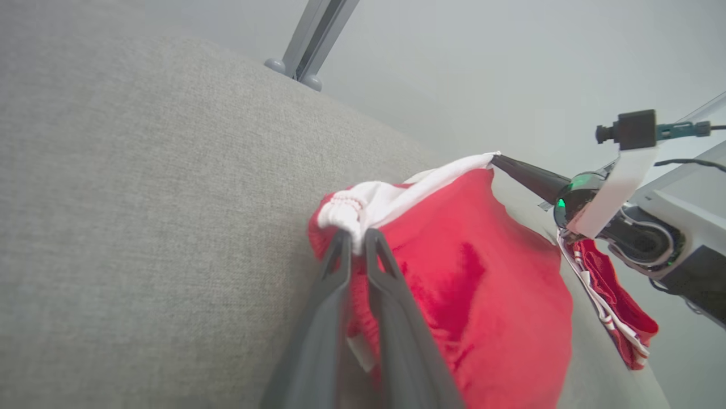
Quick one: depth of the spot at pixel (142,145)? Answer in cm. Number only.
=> 12.3
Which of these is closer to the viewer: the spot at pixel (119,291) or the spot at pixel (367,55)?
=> spot at pixel (119,291)
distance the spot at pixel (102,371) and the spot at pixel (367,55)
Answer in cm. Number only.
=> 58.4
